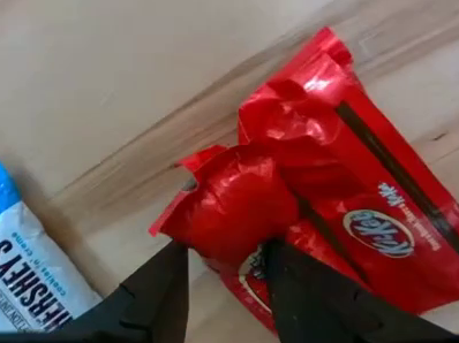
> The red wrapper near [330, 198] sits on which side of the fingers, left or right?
right
